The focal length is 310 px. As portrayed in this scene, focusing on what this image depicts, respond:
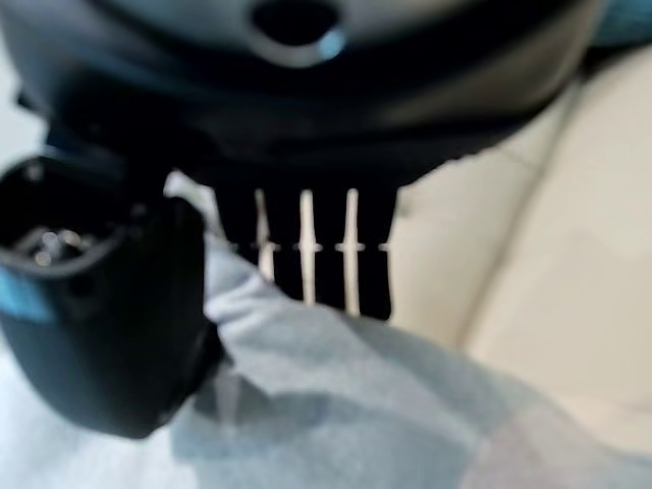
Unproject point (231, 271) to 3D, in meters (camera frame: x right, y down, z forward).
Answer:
(-0.039, 0.007, 0.128)

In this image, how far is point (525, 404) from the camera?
0.382 ft

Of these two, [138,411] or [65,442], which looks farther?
[65,442]

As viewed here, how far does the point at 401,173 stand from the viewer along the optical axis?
0.078m

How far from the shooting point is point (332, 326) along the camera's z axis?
11.9 cm

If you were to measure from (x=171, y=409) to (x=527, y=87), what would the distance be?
116 millimetres

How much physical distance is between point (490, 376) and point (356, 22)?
127 mm

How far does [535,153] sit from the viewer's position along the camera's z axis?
47.5cm

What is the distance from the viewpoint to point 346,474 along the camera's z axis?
0.099 m

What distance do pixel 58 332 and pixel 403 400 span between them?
102mm

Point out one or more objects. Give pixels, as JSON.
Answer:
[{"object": "cloth", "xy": [386, 408]}]

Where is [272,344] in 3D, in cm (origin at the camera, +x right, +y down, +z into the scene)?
(-2.0, 3.4, 11.5)

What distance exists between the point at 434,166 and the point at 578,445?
12.0 centimetres

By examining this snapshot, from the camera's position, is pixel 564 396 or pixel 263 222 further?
pixel 564 396

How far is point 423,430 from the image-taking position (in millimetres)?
106

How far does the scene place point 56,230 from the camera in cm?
6.3

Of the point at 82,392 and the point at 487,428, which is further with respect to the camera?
the point at 487,428

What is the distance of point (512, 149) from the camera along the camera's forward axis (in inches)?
18.86
